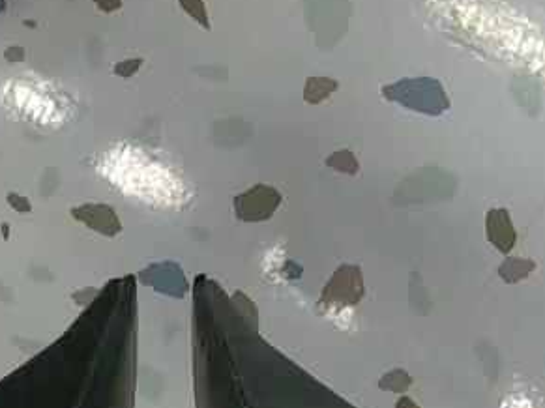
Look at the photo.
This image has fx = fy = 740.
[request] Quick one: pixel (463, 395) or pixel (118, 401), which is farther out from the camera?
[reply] Pixel (463, 395) is the more distant one.
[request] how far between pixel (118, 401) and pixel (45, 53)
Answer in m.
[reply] Roughly 0.189 m.
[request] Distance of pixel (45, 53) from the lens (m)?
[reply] 0.252 m or so.
